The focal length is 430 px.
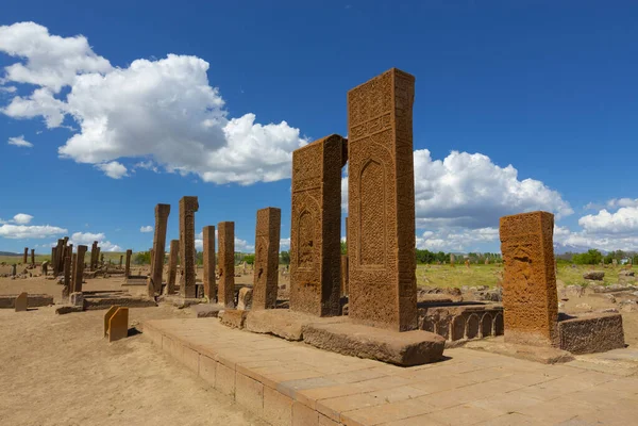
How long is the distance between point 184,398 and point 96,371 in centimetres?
279

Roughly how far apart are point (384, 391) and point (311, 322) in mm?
2626

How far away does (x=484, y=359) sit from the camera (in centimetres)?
519

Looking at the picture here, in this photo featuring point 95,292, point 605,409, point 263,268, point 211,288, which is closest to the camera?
point 605,409

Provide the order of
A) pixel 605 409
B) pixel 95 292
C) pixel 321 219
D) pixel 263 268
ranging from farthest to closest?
pixel 95 292, pixel 263 268, pixel 321 219, pixel 605 409

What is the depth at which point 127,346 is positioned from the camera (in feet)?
27.5

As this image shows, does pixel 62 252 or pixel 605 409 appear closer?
pixel 605 409

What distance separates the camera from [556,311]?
5.79 m

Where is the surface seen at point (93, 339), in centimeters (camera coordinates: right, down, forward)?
(-481, 268, 922)

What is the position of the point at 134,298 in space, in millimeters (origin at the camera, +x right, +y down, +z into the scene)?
(-5847, 2713, 13711)

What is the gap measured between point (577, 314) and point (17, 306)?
16.1 m

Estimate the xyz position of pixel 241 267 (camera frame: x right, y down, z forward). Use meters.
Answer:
(-8.39, 5.96, 47.06)

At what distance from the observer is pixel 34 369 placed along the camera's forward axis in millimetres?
7523

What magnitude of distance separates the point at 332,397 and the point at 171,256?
15206 millimetres

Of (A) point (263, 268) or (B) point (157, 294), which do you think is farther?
(B) point (157, 294)

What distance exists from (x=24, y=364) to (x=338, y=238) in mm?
6150

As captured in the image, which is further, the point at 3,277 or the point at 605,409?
the point at 3,277

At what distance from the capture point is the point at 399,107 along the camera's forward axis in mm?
5648

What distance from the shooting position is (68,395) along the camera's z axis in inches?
233

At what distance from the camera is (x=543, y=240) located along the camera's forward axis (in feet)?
18.9

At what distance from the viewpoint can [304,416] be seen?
3.52 meters

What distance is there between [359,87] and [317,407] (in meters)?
4.49

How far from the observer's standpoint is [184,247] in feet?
48.2
